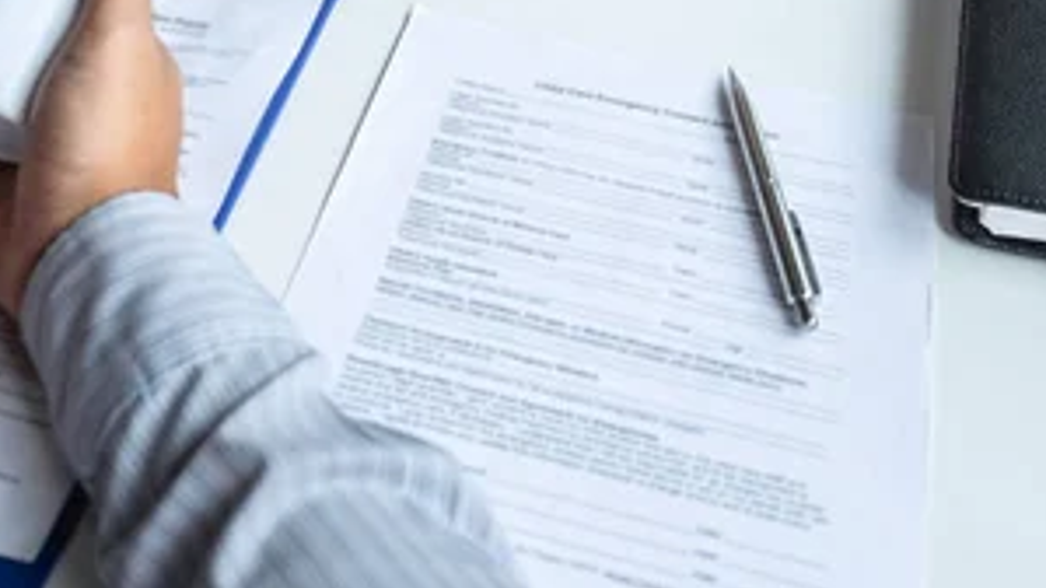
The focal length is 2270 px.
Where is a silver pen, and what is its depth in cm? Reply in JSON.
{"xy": [774, 211], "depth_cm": 82.8}
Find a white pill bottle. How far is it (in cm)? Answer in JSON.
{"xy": [5, 33], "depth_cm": 82.5}
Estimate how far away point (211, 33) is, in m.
0.91
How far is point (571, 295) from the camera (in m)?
0.80
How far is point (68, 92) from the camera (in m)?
0.80
